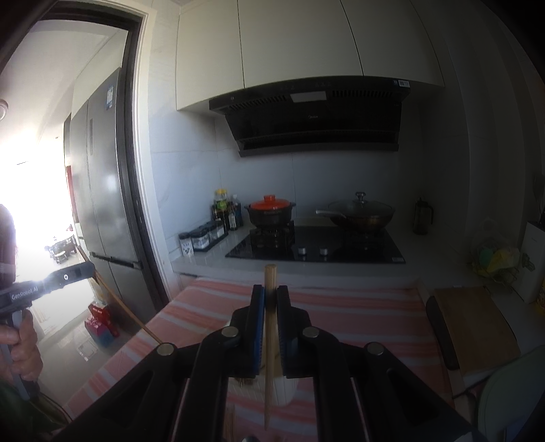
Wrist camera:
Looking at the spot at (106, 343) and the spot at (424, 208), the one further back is the spot at (106, 343).
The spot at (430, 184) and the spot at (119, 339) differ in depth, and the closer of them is the spot at (430, 184).
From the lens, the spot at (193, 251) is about 93.5 cm away.
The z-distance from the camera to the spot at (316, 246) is 91.3 cm.
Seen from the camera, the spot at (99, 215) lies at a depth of 93.5 cm.
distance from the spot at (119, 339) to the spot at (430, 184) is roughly 248.9 cm
